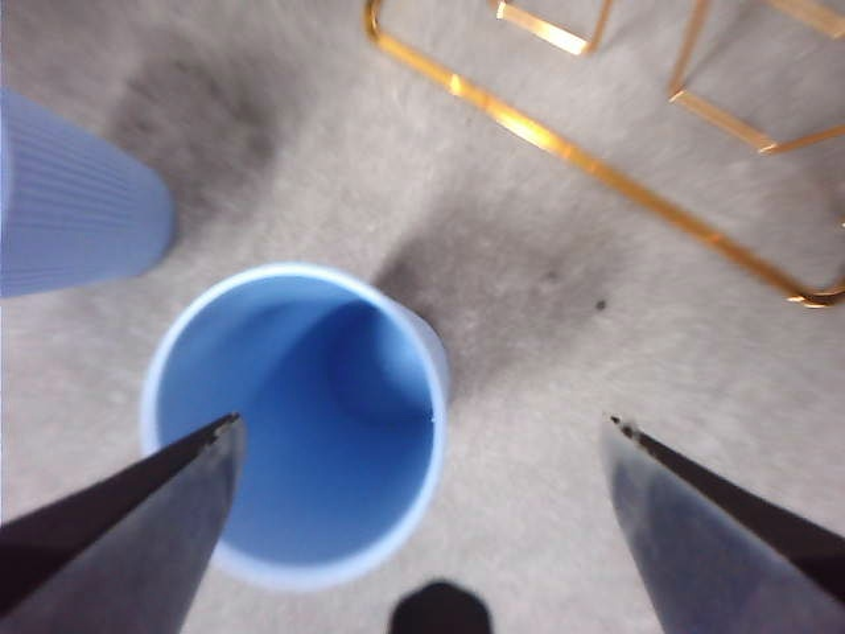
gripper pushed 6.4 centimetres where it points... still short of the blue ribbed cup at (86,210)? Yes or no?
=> Yes
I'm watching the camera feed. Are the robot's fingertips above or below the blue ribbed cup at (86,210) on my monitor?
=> Below
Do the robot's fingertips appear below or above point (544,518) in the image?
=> Above
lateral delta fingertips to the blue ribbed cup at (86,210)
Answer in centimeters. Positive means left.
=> 12.5
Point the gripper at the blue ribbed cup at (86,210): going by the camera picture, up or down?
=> up
